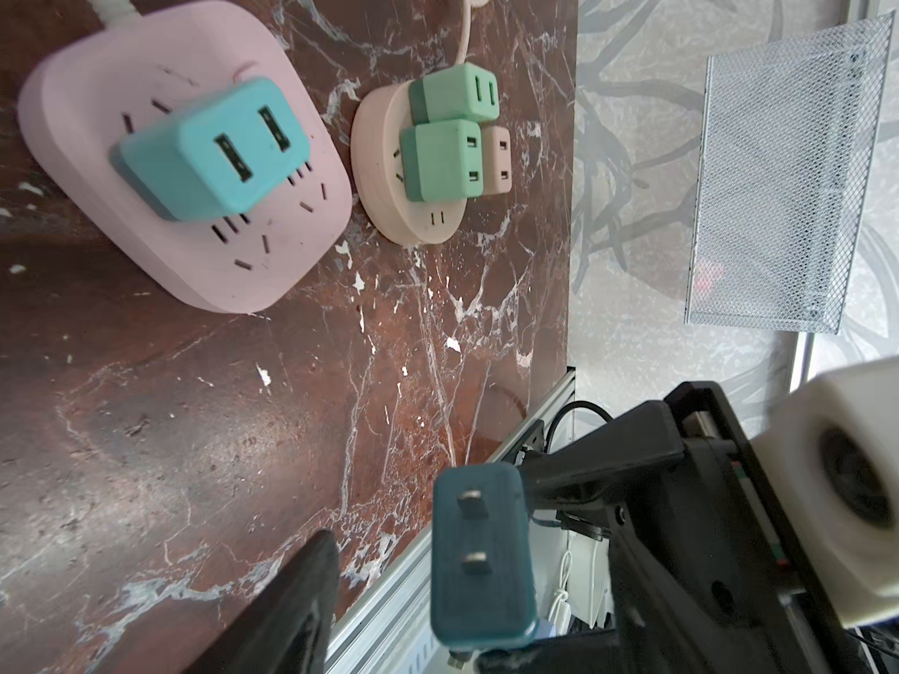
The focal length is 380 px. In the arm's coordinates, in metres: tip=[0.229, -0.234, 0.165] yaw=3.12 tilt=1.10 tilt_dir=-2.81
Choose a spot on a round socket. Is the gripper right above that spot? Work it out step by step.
Round socket: at (406, 228)
Where the gripper would land: (452, 546)
Gap right in the picture ≈ 0.136 m (as if seen from straight overhead; perspective puts the point's pixel left of the landing spot)
Gap up in the picture ≈ 0.093 m
Picture right, in the arm's axes = (cos(yaw), sin(yaw)) = (cos(3.12), sin(3.12)) = (-1.000, 0.022)
Picture up, in the arm's axes = (-sin(yaw), cos(yaw)) = (-0.022, -1.000)
Move = gap right * picture right + gap up * picture up = 0.136 * (-1.000, 0.022) + 0.093 * (-0.022, -1.000) = (-0.138, -0.090) m
New position = tip + move = (0.229, -0.234) + (-0.138, -0.090) = (0.091, -0.324) m
Distance to move = sqrt((-0.138)^2 + (-0.090)^2) = 0.165 m
Lined up (within 0.02 m)? 0.165 >= 0.02, so no
